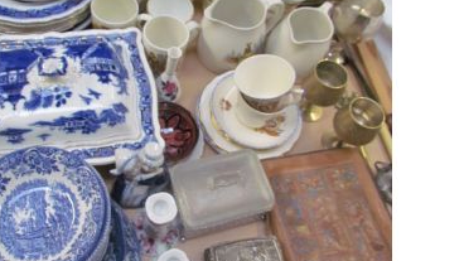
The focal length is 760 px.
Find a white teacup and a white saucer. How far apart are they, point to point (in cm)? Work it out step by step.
White teacup: at (264, 88), depth ≈ 105.4 cm
White saucer: at (225, 139), depth ≈ 102.4 cm
Difference in the image plane ≈ 8.9 cm
Depth difference = 105.4 - 102.4 = 3.0 cm
Distance = sqrt(difference in the image plane^2 + depth difference^2) = sqrt(8.9^2 + 3.0^2) = 9.4 cm
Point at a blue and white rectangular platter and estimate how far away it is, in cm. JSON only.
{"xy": [51, 96], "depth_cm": 94.1}
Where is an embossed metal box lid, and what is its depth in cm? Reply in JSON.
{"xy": [221, 192], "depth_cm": 96.6}
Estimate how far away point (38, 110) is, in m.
0.933
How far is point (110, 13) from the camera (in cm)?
108.5
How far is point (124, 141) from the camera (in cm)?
95.9
